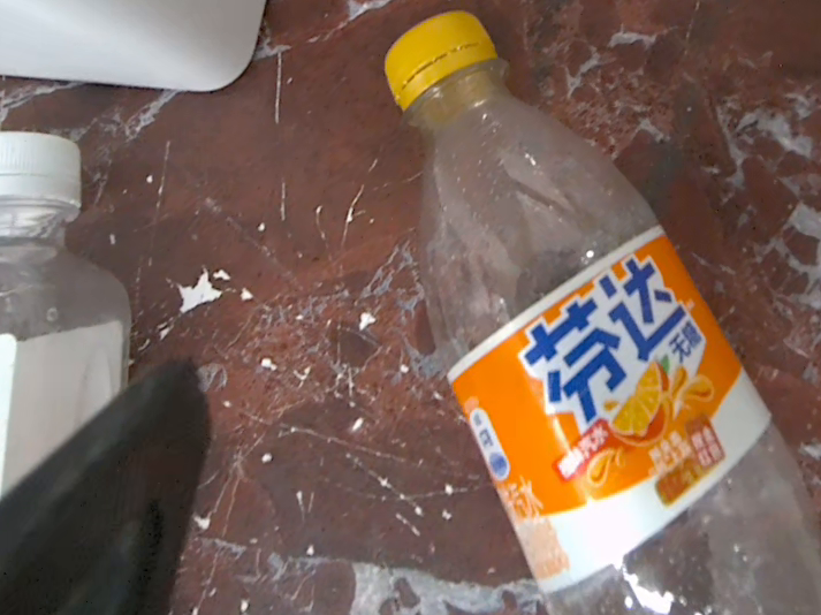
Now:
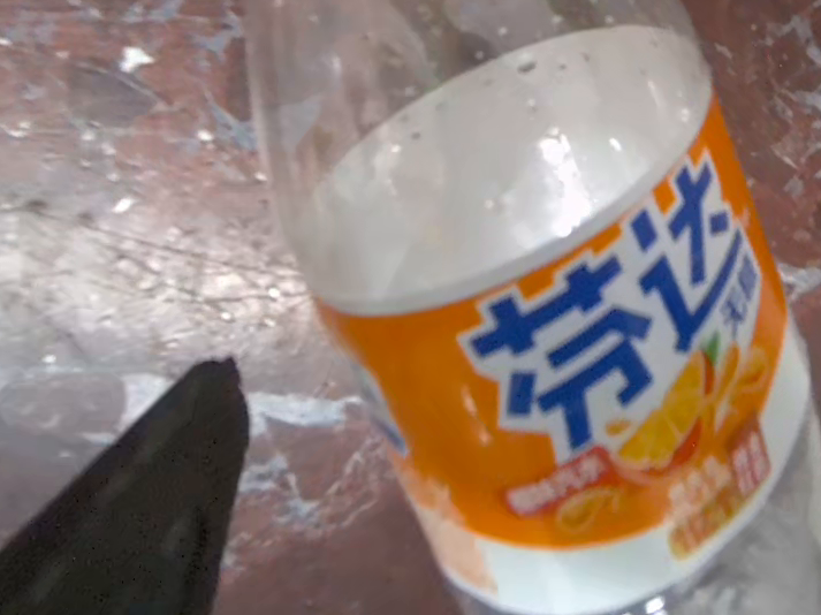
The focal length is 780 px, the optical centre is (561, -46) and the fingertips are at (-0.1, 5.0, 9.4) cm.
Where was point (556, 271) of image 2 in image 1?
[561, 307]
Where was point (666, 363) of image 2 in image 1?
[633, 366]
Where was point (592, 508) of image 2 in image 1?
[605, 465]
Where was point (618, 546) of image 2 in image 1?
[626, 494]
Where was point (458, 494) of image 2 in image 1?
[535, 482]
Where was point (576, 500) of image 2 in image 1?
[595, 460]
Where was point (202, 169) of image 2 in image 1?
[402, 393]
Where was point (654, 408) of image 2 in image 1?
[630, 394]
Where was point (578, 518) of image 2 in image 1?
[599, 475]
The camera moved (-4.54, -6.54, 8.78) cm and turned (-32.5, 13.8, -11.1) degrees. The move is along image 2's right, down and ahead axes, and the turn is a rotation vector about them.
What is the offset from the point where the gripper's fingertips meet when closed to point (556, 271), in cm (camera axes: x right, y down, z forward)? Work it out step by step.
In image 1: (561, 307)
Lens distortion: small
With the camera's turn undone = (561, 307) rotated by (32.5, -13.8, 11.1) degrees = (350, -178)
Parallax in y = -178 − 271 = -449 px
Pixels from centre = -178 − (-46) = -132 px
Depth = (focal length × move down − pixels from centre × move ahead) ÷ parallax = (780 × (-6.54) − (-132) × 8.78) ÷ (-449) = (-5101.2 − (-1158.96)) ÷ (-449) = -3942.24 ÷ (-449) = 8.8 cm
Right of the camera ≈ -0.1 cm
Down from the camera ≈ 3.3 cm
From the fingertips = (right, down, depth) − fingertips = (-0.1, 3.3, 8.8) − (-0.1, 5.0, 9.4) = (0.0, -1.7, -0.6) cm
Between the fingers? no
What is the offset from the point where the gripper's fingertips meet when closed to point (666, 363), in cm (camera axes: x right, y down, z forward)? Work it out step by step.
In image 1: (633, 366)
Lens distortion: small
With the camera's turn undone = (633, 366) rotated by (32.5, -13.8, 11.1) degrees = (411, -119)
Parallax in y = -119 − 363 = -482 px
Pixels from centre = -119 − (-46) = -73 px
Depth = (focal length × move down − pixels from centre × move ahead) ÷ parallax = (780 × (-6.54) − (-73) × 8.78) ÷ (-482) = (-5101.2 − (-640.94)) ÷ (-482) = -4460.26 ÷ (-482) = 9.3 cm
Right of the camera ≈ 1.2 cm
Down from the camera ≈ 4.5 cm
From the fingertips = (right, down, depth) − fingertips = (1.2, 4.5, 9.3) − (-0.1, 5.0, 9.4) = (1.3, -0.5, -0.1) cm
Between the fingers? yes
